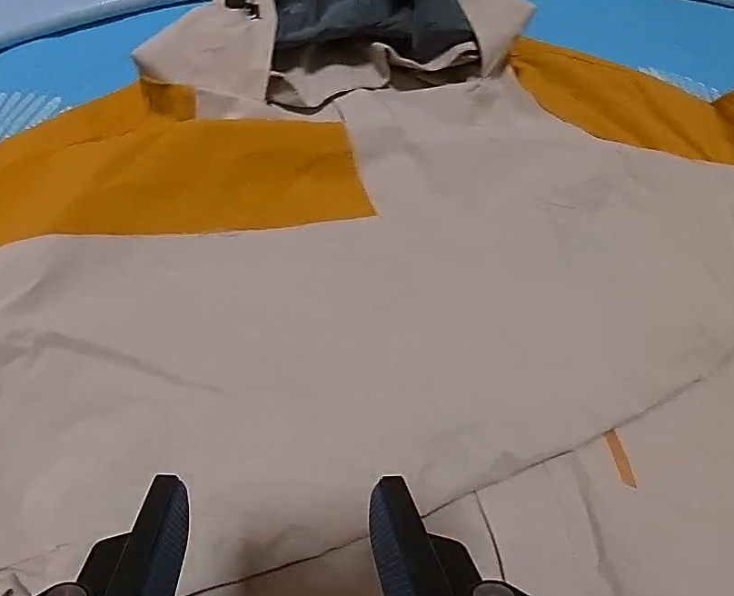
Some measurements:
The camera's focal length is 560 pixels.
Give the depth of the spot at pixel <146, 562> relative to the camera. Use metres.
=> 0.080 m
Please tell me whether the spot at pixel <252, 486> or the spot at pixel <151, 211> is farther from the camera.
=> The spot at pixel <151, 211>
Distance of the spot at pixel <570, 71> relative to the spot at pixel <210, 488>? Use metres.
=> 0.370 m
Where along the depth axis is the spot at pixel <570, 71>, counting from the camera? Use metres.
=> 0.377 m
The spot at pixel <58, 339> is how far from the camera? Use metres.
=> 0.230 m
